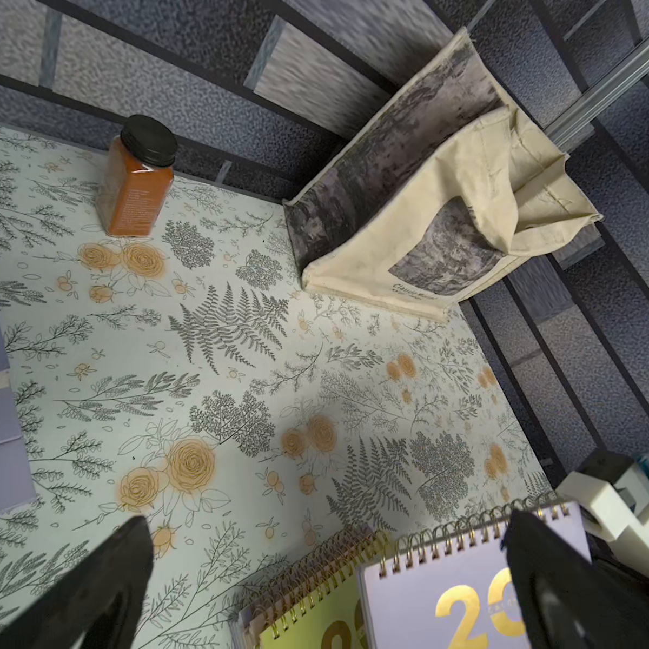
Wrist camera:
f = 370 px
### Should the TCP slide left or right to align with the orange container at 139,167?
left

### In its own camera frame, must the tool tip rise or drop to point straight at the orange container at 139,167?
up

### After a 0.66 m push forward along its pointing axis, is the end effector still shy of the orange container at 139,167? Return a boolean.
false

